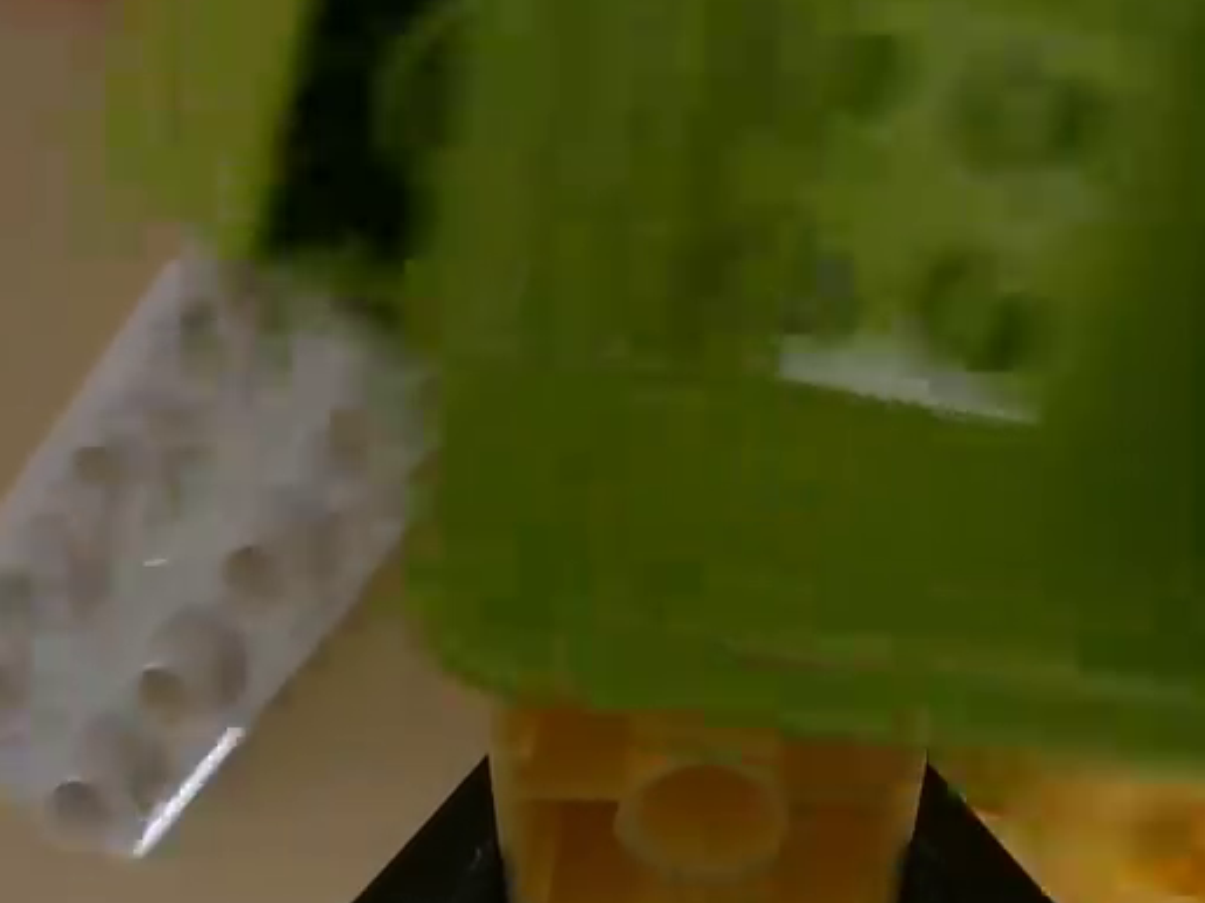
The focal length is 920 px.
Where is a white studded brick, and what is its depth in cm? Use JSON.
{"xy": [176, 564], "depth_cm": 9.8}
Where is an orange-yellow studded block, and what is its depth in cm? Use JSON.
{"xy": [700, 850], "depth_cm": 7.2}
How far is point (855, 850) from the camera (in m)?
0.073
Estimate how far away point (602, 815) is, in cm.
7.1
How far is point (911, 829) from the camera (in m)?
0.071
